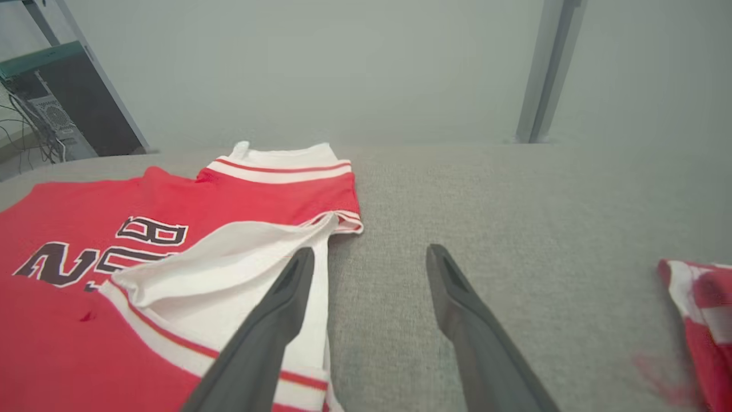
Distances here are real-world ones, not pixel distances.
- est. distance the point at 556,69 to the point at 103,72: 951 mm.
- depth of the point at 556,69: 492 mm.
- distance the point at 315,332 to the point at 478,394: 95 mm.
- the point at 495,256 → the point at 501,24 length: 479 mm.
